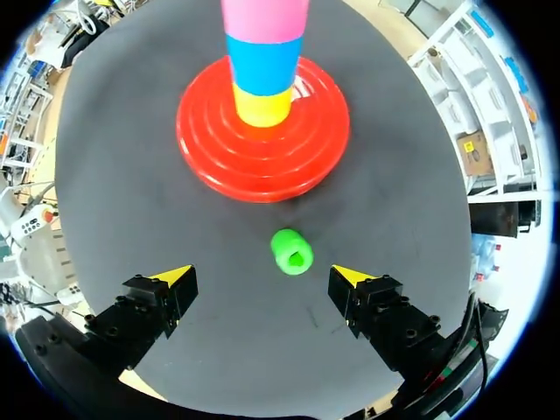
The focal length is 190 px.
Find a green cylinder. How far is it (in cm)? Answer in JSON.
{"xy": [292, 250], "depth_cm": 11.3}
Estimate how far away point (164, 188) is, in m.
0.166
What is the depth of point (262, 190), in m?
0.145
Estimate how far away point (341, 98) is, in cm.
14.9
